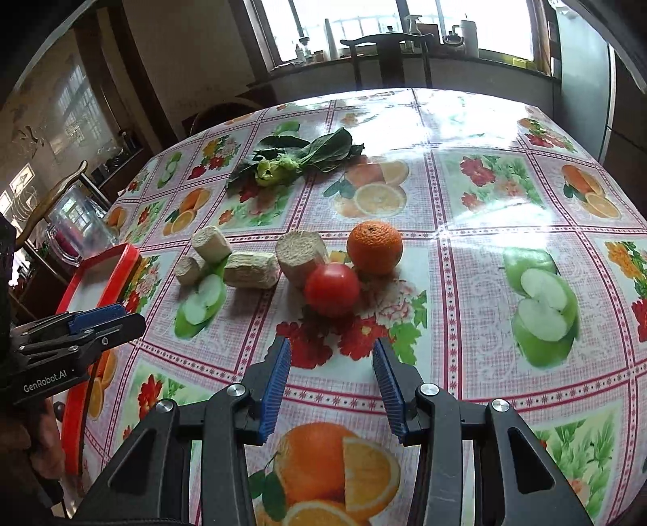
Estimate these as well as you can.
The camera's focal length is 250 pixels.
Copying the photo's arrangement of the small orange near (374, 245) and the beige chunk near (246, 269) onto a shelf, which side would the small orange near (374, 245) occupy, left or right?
Right.

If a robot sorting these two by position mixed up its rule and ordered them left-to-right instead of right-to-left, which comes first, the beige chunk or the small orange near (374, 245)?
The beige chunk.

